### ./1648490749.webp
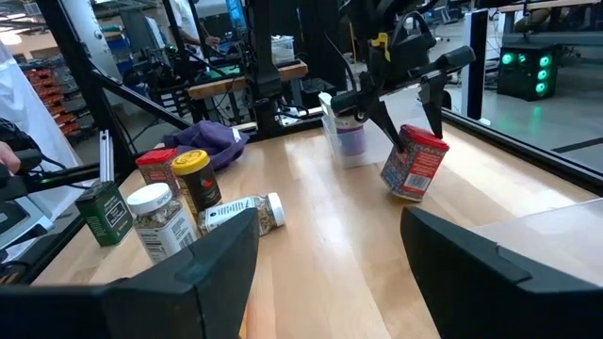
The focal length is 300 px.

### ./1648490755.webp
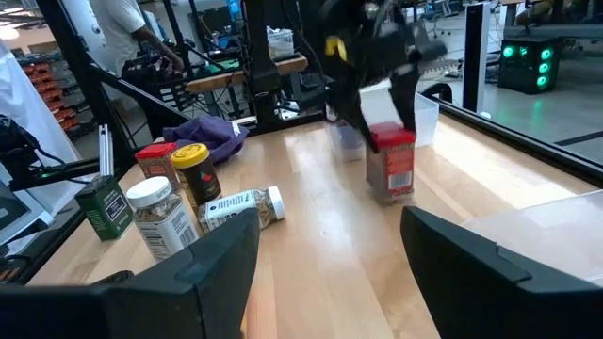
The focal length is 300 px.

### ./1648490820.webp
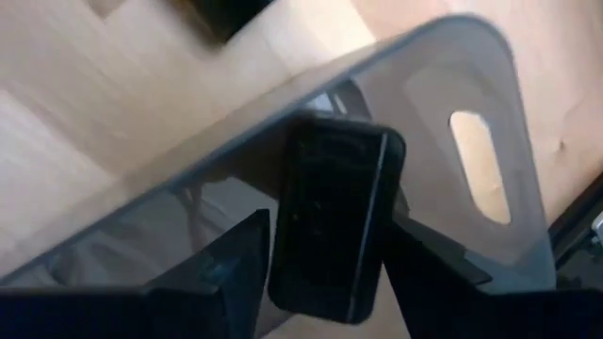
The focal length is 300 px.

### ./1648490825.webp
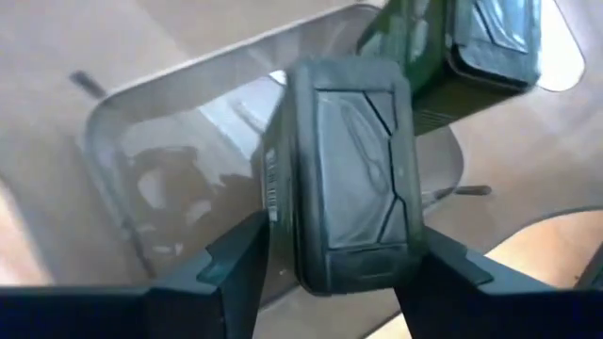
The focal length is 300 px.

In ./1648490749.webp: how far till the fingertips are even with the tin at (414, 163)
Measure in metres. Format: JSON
{"estimate_m": 0.276}
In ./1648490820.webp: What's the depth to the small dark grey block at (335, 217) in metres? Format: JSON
{"estimate_m": 0.086}
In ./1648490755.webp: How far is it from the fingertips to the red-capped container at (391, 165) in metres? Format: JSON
{"estimate_m": 0.285}
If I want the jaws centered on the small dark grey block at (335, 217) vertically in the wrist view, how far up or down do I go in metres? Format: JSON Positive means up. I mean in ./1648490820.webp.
{"up_m": 0.012}
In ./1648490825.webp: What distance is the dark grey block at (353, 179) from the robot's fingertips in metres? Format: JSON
{"estimate_m": 0.042}
